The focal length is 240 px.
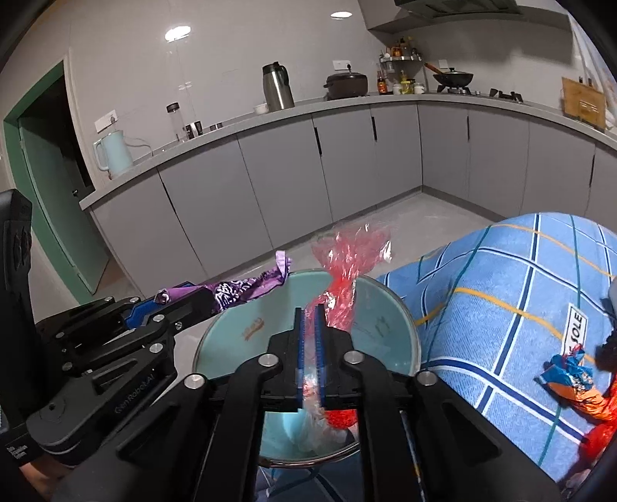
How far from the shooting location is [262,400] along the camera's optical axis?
6.4 centimetres

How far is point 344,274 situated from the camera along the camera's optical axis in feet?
0.552

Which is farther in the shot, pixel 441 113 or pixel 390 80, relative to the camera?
pixel 390 80

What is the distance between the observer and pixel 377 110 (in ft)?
3.913

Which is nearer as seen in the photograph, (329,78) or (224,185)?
(224,185)

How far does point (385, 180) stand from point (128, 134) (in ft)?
5.743

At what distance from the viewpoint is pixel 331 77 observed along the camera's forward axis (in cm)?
129.1

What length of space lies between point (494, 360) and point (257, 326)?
0.272 m

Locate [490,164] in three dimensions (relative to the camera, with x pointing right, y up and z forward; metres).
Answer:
(1.096, 0.525, 1.020)

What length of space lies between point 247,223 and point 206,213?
0.221 metres

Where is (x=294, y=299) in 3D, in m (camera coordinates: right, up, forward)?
(-0.015, -0.059, 0.305)

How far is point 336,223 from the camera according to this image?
4.737 feet

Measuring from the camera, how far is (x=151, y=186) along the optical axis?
2.856 feet

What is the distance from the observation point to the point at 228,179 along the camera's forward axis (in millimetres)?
1033

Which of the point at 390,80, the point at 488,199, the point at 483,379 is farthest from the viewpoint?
the point at 390,80

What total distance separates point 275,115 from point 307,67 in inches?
34.70

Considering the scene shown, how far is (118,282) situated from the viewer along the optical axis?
1494 mm
